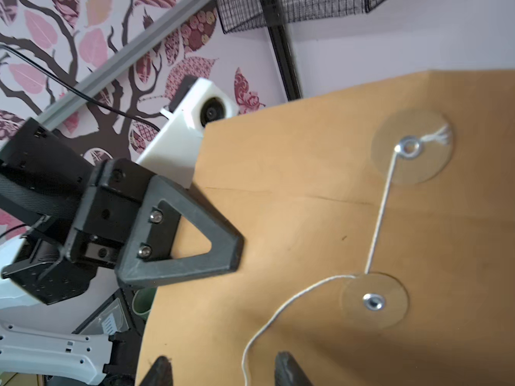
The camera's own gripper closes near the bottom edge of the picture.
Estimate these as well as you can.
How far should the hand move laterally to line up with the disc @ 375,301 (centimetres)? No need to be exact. right: 5 centimetres
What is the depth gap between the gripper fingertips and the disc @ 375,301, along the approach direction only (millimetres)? 6 millimetres
